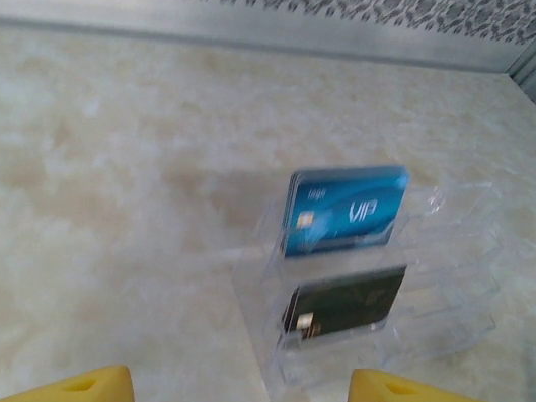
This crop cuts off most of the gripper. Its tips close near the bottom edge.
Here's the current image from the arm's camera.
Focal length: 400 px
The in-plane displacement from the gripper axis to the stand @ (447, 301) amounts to 19.1 cm right and 13.7 cm down.
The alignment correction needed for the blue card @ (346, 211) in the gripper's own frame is 6.7 cm right and 2.2 cm down.
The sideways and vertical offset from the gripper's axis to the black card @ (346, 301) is 6.9 cm right and 7.7 cm down.
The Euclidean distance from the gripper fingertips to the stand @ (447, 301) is 33.4 cm.
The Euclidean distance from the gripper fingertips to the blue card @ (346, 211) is 18.4 cm.
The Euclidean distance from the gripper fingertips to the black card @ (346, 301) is 18.1 cm.
